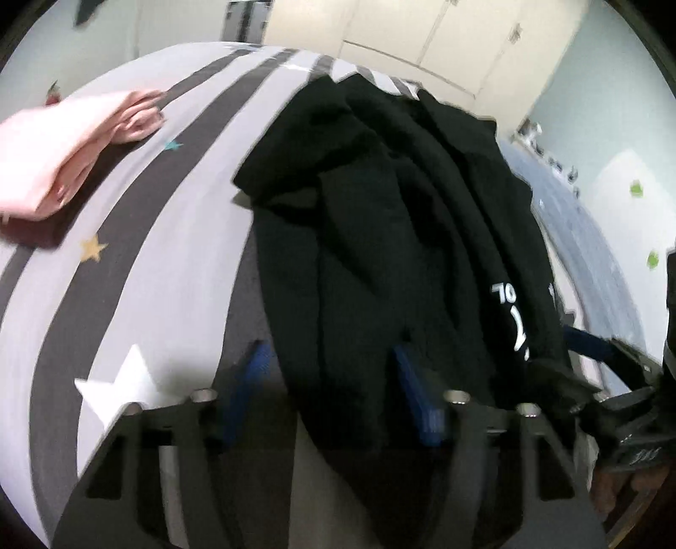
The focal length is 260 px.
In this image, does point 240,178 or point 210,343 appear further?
point 240,178

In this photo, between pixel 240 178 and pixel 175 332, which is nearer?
pixel 175 332

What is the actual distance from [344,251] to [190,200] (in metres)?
0.106

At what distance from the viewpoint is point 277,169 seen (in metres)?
0.144

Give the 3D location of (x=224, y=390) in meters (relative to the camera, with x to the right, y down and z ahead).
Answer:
(-0.035, 0.038, 0.073)

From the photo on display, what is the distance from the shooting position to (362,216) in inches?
5.04

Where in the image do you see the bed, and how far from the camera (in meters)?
(178, 262), 0.121 meters

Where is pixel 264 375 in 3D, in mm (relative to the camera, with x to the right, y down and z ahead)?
(-29, 44, 104)

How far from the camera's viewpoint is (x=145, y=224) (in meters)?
0.126

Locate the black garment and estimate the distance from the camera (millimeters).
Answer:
(380, 219), 127 millimeters

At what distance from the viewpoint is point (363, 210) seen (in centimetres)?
12.9

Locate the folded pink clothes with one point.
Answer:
[64,156]

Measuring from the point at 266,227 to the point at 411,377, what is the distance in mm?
110

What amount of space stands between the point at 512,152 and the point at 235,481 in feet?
2.855

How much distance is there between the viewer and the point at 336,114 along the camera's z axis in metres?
0.134

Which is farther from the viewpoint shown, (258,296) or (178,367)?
(258,296)

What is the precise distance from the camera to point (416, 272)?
0.127 metres

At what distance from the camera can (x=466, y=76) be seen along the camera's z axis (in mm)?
940

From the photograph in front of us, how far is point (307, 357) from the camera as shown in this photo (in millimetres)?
110

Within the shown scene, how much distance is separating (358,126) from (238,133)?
0.130 m
